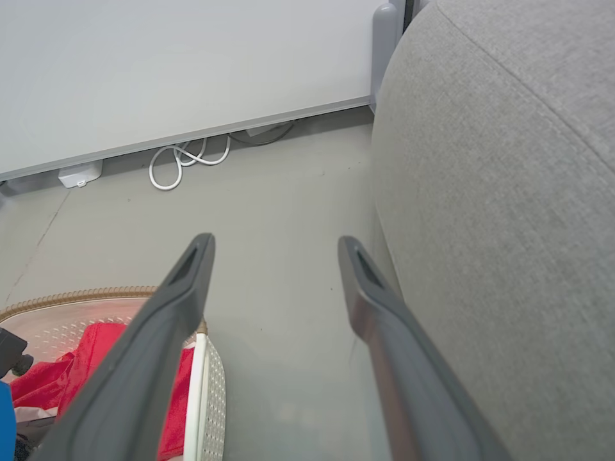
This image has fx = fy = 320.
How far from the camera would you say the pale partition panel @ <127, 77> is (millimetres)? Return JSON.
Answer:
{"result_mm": 540}
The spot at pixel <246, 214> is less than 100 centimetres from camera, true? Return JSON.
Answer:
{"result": true}
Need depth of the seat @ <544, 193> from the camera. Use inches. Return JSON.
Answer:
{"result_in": 5.8}
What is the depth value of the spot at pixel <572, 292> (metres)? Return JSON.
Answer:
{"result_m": 0.128}
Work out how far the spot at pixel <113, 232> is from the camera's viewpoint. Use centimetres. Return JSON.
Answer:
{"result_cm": 59.8}
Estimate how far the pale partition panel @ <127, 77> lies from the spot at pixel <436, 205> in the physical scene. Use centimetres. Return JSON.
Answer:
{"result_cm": 59.0}
